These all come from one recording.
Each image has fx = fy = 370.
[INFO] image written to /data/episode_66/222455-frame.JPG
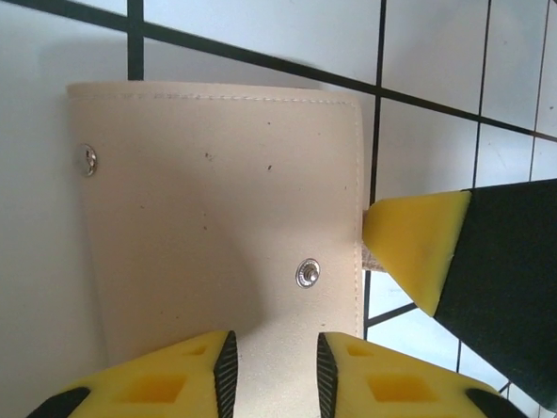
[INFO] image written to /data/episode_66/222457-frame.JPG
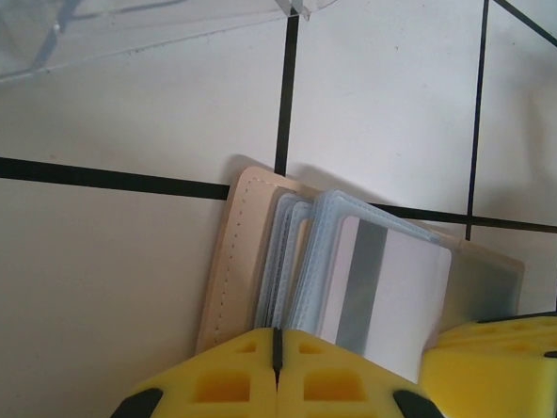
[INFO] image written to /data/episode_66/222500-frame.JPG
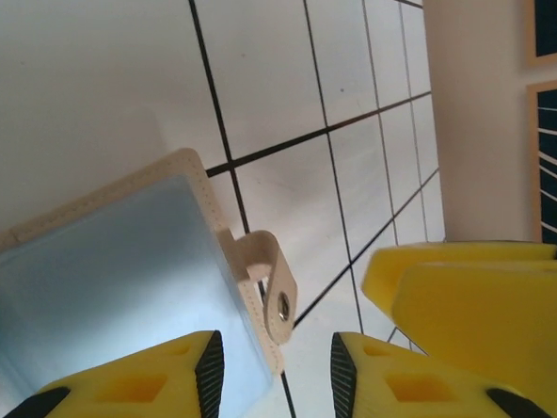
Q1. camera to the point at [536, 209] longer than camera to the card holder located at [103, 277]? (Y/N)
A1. Y.

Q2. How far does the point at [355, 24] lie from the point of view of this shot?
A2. 0.292 metres.

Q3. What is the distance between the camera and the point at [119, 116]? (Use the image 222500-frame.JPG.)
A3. 0.130 metres.

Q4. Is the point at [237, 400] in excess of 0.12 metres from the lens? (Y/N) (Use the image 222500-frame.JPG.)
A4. Y.

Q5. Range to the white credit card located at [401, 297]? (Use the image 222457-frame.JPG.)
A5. 0.119 metres.

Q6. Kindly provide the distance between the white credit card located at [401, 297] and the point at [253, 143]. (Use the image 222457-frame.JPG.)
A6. 0.067 metres.

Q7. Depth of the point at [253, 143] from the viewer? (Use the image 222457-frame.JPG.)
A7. 0.102 metres.

